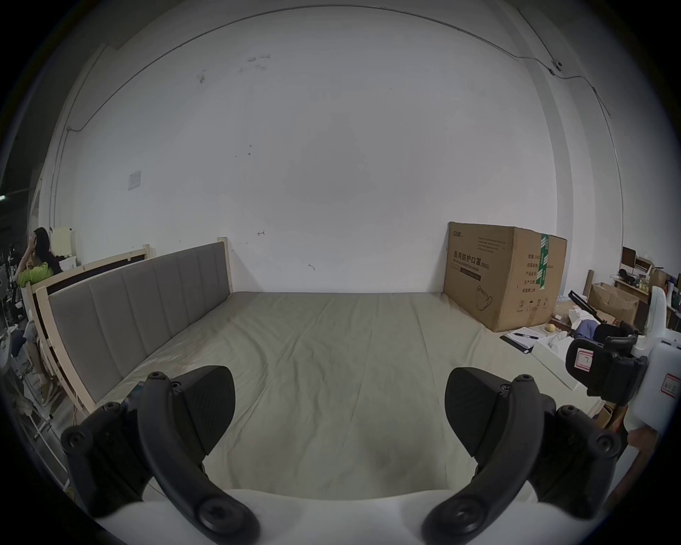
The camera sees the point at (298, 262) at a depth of 128.2 centimetres.
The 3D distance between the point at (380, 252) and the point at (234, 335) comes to 96.4 centimetres.
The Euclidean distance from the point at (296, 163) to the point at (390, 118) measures 68.9 centimetres.
